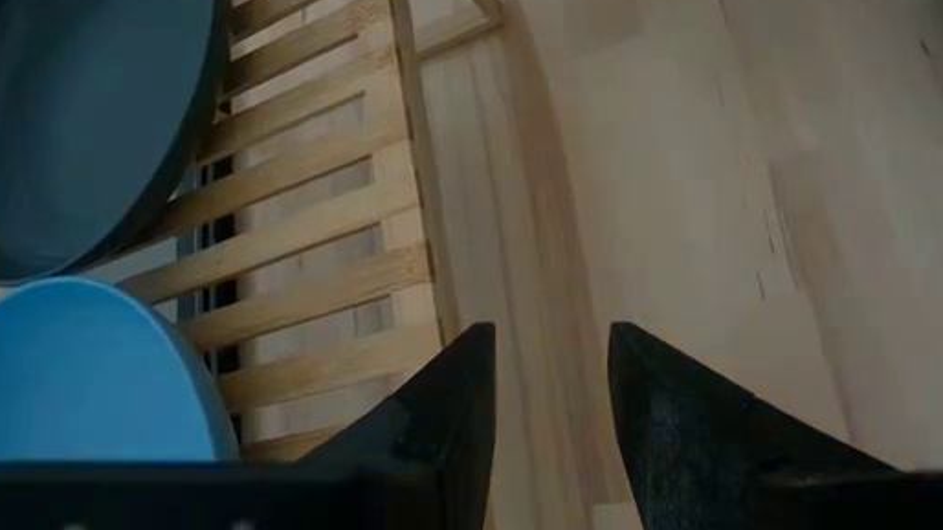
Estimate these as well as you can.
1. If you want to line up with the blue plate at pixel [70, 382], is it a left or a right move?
Left.
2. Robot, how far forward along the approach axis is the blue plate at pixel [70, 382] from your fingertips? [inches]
4.1 inches.
